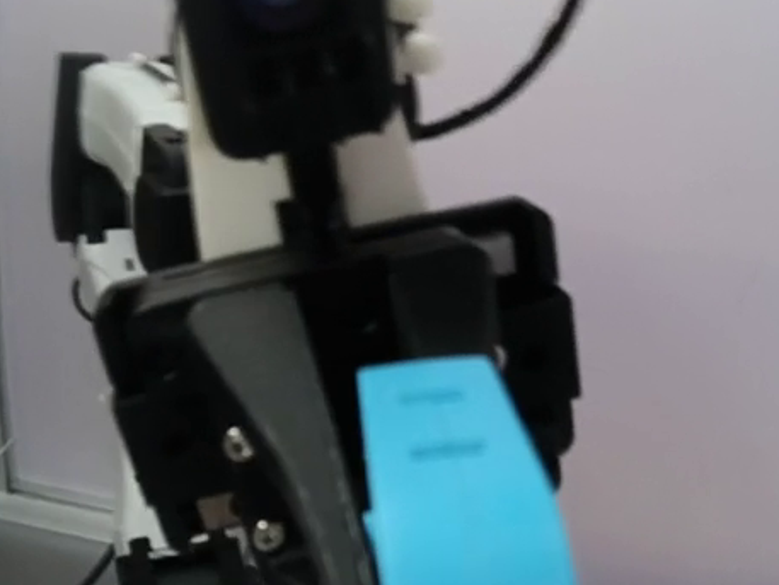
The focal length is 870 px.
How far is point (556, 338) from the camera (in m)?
0.192
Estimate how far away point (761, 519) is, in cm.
73.3
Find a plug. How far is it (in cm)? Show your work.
Position in the image: (473, 579)
Edge pixels: (379, 570), (566, 539)
Size in the image = √((566 - 379)² + (570 - 539)²) = 190 px
Actual size ≈ 1.6 cm
Distance from the camera = focal length · actual size / size in the image = 870 · 1.6 / 190 = 7.3 cm
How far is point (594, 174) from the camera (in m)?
0.629
